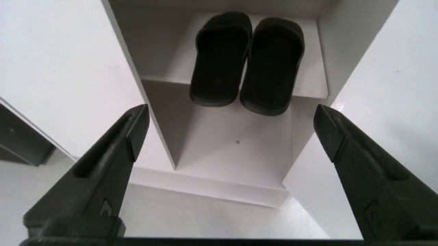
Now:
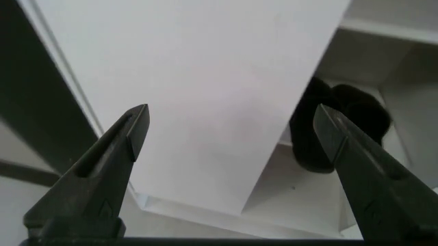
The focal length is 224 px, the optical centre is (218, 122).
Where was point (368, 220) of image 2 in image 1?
on the gripper
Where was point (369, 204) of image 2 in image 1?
on the gripper
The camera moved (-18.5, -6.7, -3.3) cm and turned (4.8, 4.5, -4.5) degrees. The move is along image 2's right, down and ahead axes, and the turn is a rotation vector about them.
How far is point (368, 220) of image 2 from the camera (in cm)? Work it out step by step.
Same point in image 1: it moves with the camera, so can't triangulate
Depth by eye ≈ 8.5 cm
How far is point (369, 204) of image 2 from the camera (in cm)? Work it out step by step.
Same point in image 1: it moves with the camera, so can't triangulate
Depth by eye ≈ 8.4 cm
